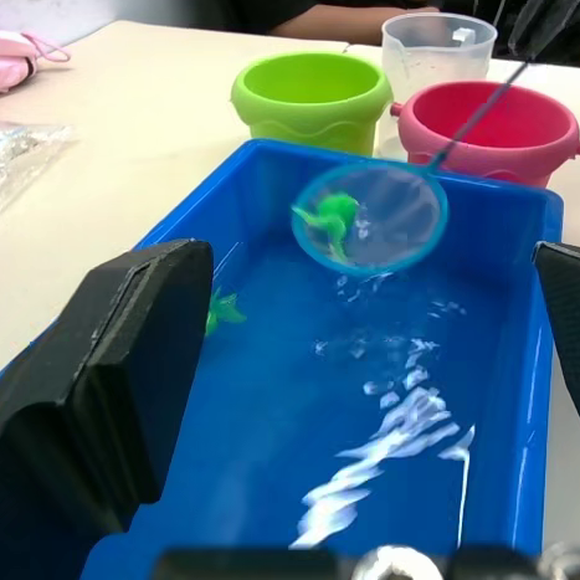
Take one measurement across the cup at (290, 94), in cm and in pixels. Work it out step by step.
True size: about 10.6 cm
Edges: (234, 85), (383, 109)
Apparent size = sqrt((383 - 234)^2 + (109 - 85)^2) = 151 px
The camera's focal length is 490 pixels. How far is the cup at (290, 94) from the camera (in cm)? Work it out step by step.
Depth = focal length * true size / apparent size = 490 * 10.6 / 151 = 34.4 cm
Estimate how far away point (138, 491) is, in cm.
6.7
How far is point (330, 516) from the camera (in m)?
0.19
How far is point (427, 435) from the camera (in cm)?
22.0
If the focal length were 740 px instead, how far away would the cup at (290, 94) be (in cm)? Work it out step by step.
Depth = focal length * true size / apparent size = 740 * 10.6 / 151 = 51.9 cm
